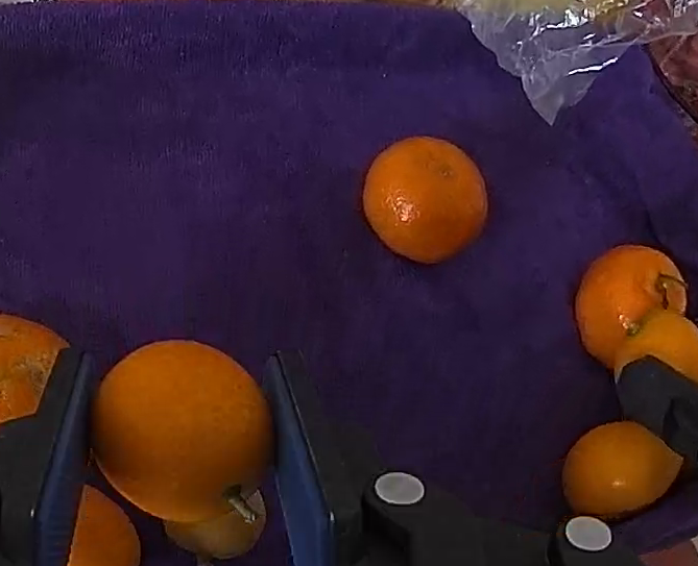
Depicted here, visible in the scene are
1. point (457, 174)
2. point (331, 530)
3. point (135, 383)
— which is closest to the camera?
point (331, 530)

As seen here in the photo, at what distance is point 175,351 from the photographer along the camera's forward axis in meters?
0.108

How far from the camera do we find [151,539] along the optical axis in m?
0.152

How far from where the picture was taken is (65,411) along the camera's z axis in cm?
9.1

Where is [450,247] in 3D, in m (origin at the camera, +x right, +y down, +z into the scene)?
(0.033, -0.011, 0.210)

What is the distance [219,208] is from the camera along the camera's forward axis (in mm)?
205

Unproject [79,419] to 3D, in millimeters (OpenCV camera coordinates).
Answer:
(-42, 23, 94)

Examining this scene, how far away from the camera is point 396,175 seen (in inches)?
7.96

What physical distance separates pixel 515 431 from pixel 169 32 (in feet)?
0.588

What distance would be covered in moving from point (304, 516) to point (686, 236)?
0.230m

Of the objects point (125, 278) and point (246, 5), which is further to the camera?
point (246, 5)

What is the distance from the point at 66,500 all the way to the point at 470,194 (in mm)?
160

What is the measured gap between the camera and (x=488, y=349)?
0.707 ft

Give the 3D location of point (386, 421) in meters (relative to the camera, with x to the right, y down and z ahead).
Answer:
(0.012, 0.042, 0.192)

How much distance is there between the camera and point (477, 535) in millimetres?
76

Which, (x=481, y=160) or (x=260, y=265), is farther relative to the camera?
(x=481, y=160)

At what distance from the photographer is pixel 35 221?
0.180 meters

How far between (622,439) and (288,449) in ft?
0.430

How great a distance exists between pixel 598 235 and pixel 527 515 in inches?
4.83

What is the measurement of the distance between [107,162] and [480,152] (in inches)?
5.80

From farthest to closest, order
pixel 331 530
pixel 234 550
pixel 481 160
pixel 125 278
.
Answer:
1. pixel 481 160
2. pixel 125 278
3. pixel 234 550
4. pixel 331 530

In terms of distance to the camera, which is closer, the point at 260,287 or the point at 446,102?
the point at 260,287

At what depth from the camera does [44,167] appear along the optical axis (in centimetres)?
19.0
